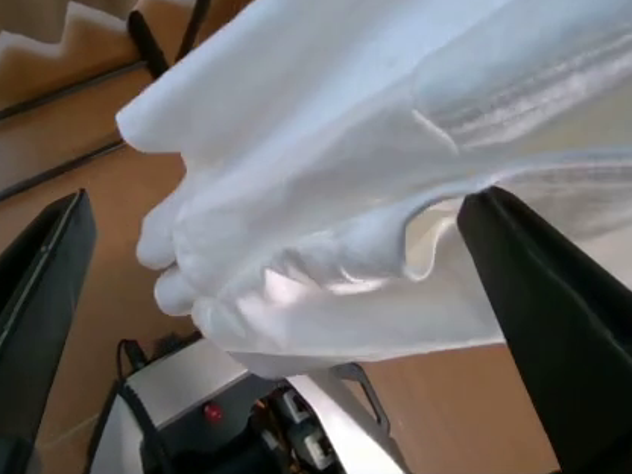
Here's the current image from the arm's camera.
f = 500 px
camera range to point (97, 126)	109.7 cm.
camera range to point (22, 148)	101.4 cm.
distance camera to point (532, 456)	148.4 cm.
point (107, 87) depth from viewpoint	111.8 cm.
